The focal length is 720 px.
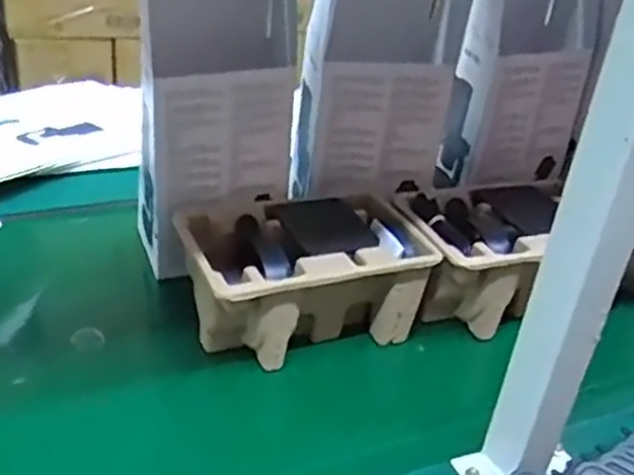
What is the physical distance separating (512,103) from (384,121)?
0.190 meters

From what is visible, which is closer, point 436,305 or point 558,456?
point 558,456

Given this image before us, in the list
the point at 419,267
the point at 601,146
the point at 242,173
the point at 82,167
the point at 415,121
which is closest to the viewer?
the point at 601,146

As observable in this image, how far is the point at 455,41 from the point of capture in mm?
820

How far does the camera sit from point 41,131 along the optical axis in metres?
0.977

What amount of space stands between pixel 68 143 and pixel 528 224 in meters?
0.605

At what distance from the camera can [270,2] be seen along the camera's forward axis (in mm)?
811

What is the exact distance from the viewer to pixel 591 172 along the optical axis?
0.468 meters

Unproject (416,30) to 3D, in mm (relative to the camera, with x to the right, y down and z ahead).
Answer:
(115, -239, 850)

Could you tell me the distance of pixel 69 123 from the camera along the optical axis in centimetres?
103.1

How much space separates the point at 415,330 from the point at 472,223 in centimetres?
12.5

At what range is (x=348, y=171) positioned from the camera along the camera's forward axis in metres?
0.820

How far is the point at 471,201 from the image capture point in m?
0.805

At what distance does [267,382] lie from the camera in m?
0.662

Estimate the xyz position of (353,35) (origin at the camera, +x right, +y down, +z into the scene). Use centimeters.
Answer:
(4.3, -23.9, 86.3)

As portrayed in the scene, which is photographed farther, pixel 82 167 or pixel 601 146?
pixel 82 167

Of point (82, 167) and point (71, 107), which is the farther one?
point (71, 107)

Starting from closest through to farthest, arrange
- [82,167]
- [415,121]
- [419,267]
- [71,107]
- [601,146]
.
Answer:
[601,146] → [419,267] → [415,121] → [82,167] → [71,107]

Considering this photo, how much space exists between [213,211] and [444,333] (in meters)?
0.269

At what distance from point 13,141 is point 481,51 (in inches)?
24.41

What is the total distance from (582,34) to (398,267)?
47.5 centimetres

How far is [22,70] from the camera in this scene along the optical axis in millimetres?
1976

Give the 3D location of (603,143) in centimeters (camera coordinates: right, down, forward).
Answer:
(17.3, -5.7, 45.0)
